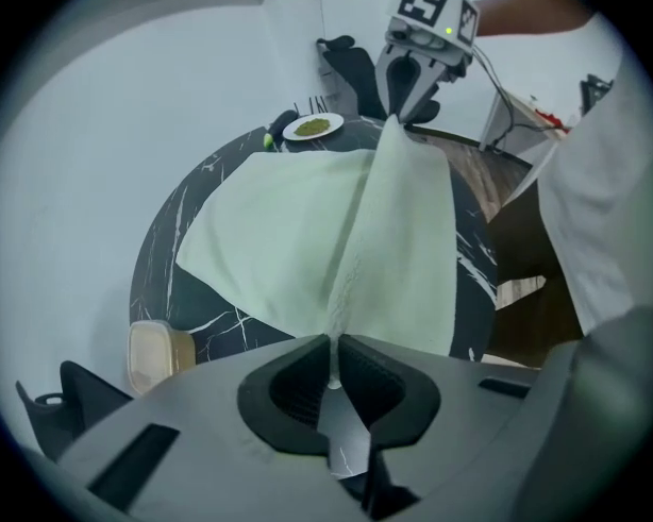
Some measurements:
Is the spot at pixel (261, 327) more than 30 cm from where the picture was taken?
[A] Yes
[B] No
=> B
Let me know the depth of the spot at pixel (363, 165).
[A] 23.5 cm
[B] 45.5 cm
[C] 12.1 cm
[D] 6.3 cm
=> A
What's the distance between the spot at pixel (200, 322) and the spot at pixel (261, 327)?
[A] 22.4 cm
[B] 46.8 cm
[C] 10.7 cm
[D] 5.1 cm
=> C
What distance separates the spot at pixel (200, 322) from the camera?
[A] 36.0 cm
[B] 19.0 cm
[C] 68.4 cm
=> B
